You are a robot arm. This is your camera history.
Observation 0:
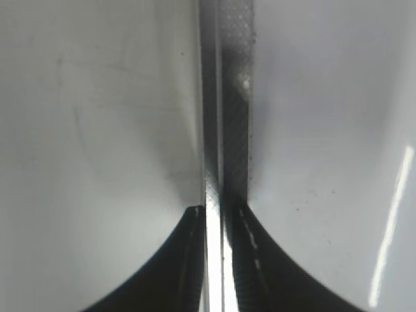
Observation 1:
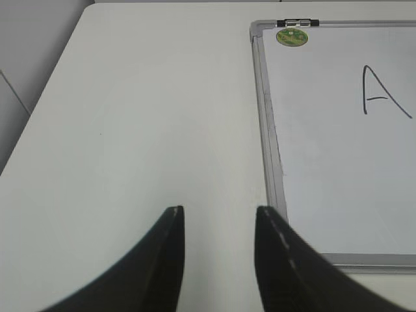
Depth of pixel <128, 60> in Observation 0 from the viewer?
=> 10.3 centimetres
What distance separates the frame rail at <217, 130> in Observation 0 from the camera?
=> 10.6 centimetres
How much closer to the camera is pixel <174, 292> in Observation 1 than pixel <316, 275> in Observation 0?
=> 3.9 centimetres
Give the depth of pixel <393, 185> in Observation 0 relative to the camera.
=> 12.5 centimetres
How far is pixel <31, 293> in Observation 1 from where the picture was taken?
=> 32.8 centimetres
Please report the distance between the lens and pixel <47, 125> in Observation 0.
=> 10.9 centimetres
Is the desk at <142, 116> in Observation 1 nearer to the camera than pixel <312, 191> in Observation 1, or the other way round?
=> pixel <312, 191> in Observation 1
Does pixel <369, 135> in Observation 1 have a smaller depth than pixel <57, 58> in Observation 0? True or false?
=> false
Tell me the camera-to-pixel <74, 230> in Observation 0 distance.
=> 12.4 centimetres
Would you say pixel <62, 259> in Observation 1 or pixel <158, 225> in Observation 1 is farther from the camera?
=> pixel <62, 259> in Observation 1
